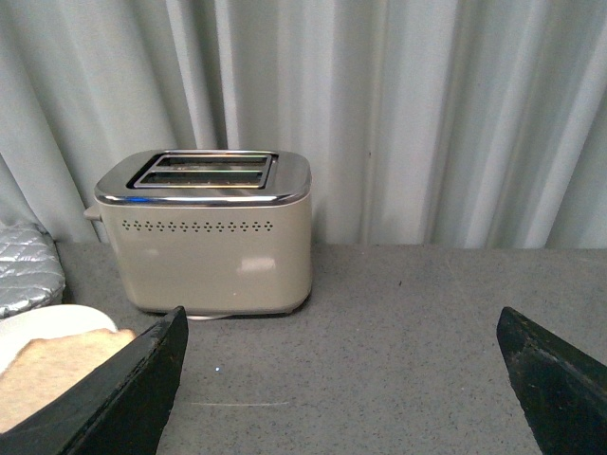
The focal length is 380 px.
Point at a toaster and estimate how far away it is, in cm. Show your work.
Location: (210, 227)
Opposite edges: (107, 232), (310, 232)
Span in pixels = 310 − 107 = 203 px
Actual span ≈ 23.8 cm
Distance from the camera = focal length × actual span / span in pixels = 380 × 23.8 / 203 = 44.6 cm
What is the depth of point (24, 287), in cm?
49.5
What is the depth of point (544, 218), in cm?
63.3
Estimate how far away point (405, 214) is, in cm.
65.1
